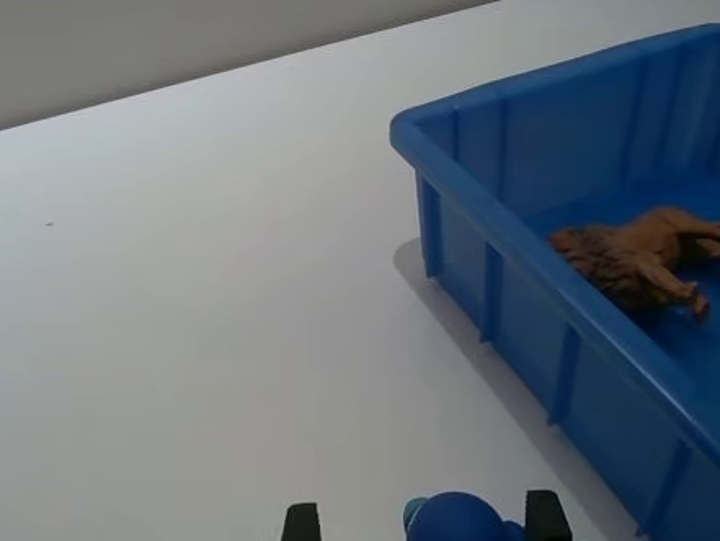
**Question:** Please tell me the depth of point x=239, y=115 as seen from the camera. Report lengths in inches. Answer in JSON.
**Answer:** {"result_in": 17.0}

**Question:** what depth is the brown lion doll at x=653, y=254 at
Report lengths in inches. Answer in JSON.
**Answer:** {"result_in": 9.4}

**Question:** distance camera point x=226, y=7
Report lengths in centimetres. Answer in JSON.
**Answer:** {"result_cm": 47.8}

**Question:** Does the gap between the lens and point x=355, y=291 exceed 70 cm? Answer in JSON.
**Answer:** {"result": false}

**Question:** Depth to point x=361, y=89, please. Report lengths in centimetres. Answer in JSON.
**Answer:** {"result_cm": 44.7}

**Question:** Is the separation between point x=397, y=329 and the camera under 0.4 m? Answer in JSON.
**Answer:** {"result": true}

